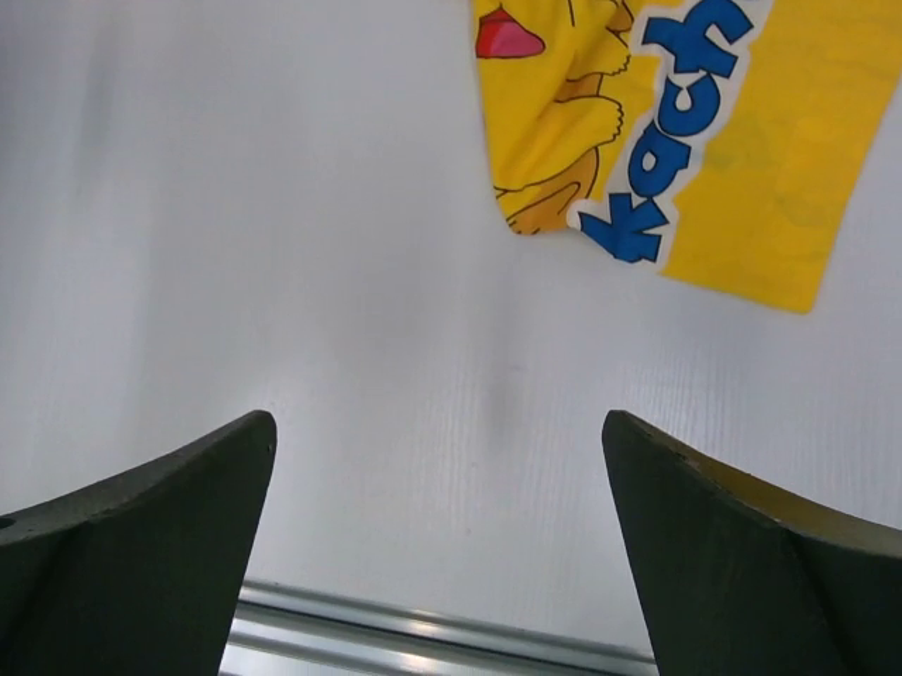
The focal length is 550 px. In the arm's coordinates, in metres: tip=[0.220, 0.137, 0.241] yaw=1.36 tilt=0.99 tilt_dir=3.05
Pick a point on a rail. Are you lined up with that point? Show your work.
Rail: pixel (423, 641)
Going straight down, the gripper lands at: (500, 409)
Gap right in the picture ≈ -0.053 m
Gap up in the picture ≈ -0.158 m
Picture right, in the arm's axes = (cos(yaw), sin(yaw)) = (cos(1.36), sin(1.36)) = (0.209, 0.978)
Picture up, in the arm's axes = (-sin(yaw), cos(yaw)) = (-0.978, 0.209)
Move = gap right × picture right + gap up × picture up = -0.053 × (0.209, 0.978) + (-0.158) × (-0.978, 0.209) = (0.143, -0.085) m
Target = tip + move = (0.220, 0.137) + (0.143, -0.085) = (0.363, 0.052) m
Length of the move = √(0.143² + (-0.085)²) = 0.166 m
Lined up (within 0.02 m)? 0.166 ≥ 0.02, so no
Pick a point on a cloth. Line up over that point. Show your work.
Cloth: pixel (705, 127)
Going straight down, the gripper lands at: (500, 409)
Gap right in the picture ≈ 0.136 m
Gap up in the picture ≈ 0.186 m
Picture right, in the arm's axes = (cos(yaw), sin(yaw)) = (cos(1.36), sin(1.36)) = (0.209, 0.978)
Picture up, in the arm's axes = (-sin(yaw), cos(yaw)) = (-0.978, 0.209)
Move = gap right × picture right + gap up × picture up = 0.136 × (0.209, 0.978) + 0.186 × (-0.978, 0.209) = (-0.153, 0.172) m
Target = tip + move = (0.220, 0.137) + (-0.153, 0.172) = (0.067, 0.309) m
Length of the move = √((-0.153)² + 0.172²) = 0.230 m
Lined up to begin with (within 0.02 m)? 0.230 ≥ 0.02, so no
